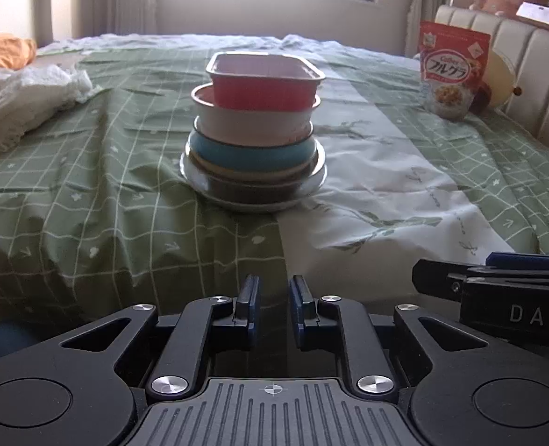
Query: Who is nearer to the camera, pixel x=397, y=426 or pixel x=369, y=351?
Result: pixel x=397, y=426
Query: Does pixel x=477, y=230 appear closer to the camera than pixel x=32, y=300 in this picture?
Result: no
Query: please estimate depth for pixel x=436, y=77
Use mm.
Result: 798 mm
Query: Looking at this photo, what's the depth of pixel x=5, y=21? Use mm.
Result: 1053 mm
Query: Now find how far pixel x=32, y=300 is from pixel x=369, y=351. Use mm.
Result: 394 mm
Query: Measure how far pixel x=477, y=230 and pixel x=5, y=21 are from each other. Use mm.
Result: 1900 mm
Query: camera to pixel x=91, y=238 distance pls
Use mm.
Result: 341 mm
